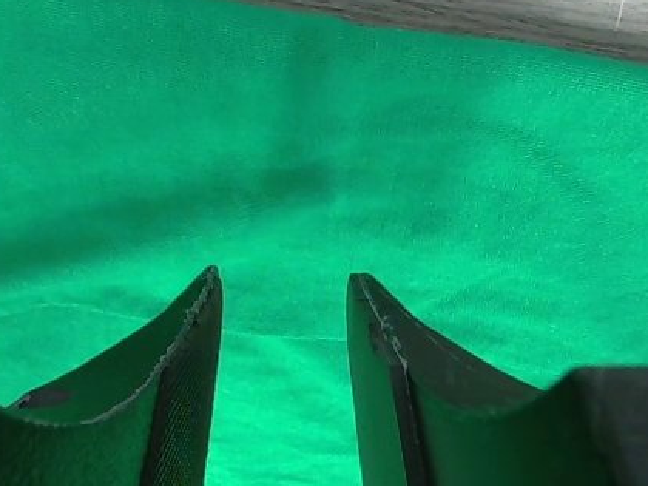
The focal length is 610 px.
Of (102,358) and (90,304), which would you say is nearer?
(102,358)

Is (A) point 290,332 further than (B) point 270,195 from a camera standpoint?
Yes

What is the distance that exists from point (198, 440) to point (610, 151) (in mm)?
119

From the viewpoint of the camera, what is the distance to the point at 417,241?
0.175m

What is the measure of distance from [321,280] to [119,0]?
95 mm

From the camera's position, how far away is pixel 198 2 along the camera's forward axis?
0.138 metres

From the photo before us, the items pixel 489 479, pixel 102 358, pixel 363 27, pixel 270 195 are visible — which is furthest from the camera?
pixel 270 195

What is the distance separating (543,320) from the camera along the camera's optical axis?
19.0 centimetres

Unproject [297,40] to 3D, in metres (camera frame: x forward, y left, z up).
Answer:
(0.141, 0.006, 0.048)

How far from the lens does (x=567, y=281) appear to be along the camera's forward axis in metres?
0.180

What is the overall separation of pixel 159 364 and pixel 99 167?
3.65 inches

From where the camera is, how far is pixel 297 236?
0.175 m

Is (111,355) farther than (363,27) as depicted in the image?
No

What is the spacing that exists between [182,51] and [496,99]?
3.04 inches

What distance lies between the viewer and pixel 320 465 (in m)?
0.241

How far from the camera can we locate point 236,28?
5.52 inches

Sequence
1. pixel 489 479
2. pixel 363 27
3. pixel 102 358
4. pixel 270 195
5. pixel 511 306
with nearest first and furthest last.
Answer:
pixel 489 479, pixel 102 358, pixel 363 27, pixel 270 195, pixel 511 306

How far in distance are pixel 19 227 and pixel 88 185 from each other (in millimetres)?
27

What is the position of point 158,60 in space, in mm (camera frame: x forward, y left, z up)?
(144, 41, 45)

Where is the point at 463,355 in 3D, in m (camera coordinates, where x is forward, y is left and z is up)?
(0.094, -0.021, -0.017)

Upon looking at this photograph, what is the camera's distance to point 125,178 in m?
0.166

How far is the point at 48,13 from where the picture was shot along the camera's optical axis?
139 mm

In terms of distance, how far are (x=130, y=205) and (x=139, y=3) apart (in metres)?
0.057
